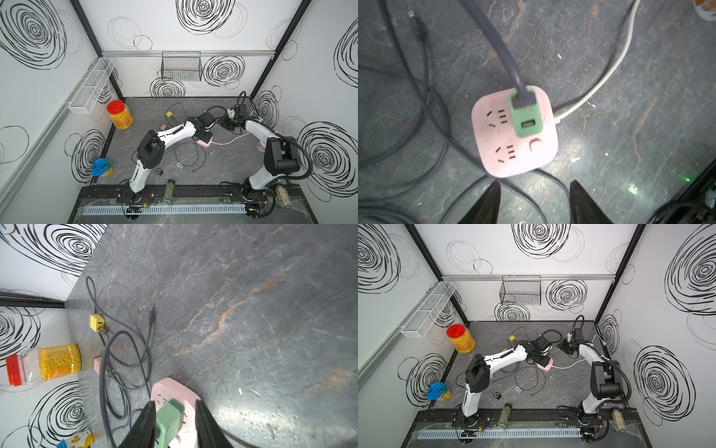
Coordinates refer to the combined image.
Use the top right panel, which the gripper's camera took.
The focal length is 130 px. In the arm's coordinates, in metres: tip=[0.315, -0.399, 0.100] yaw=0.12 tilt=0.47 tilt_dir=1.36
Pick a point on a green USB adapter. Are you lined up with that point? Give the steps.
Green USB adapter: at (528, 133)
Where the gripper would land: (527, 155)
Offset right in the image ~ -0.003 m
Offset up in the image ~ 0.034 m
Image right, in the arm's axes = (cos(yaw), sin(yaw)) = (cos(0.12), sin(0.12)) = (0.993, 0.120)
Image up, in the arm's axes = (-sin(yaw), cos(yaw)) = (-0.120, 0.993)
Move = offset right * image right + offset up * image up = -0.003 * (0.993, 0.120) + 0.034 * (-0.120, 0.993) = (-0.007, 0.033) m
Target = tip + move = (0.315, -0.399) + (-0.007, 0.033) = (0.308, -0.366) m
Length of the move = sqrt((-0.007)**2 + 0.033**2) = 0.034 m
Lined up (within 0.02 m)? 0.034 >= 0.02, so no
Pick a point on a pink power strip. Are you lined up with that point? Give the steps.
Pink power strip: at (493, 139)
Where the gripper would land: (527, 155)
Offset right in the image ~ -0.040 m
Offset up in the image ~ 0.020 m
Image right, in the arm's axes = (cos(yaw), sin(yaw)) = (cos(0.12), sin(0.12)) = (0.993, 0.120)
Image up, in the arm's axes = (-sin(yaw), cos(yaw)) = (-0.120, 0.993)
Move = offset right * image right + offset up * image up = -0.040 * (0.993, 0.120) + 0.020 * (-0.120, 0.993) = (-0.042, 0.015) m
Target = tip + move = (0.315, -0.399) + (-0.042, 0.015) = (0.273, -0.384) m
Length of the move = sqrt((-0.042)**2 + 0.015**2) = 0.045 m
Lined up (within 0.02 m)? 0.045 >= 0.02, so no
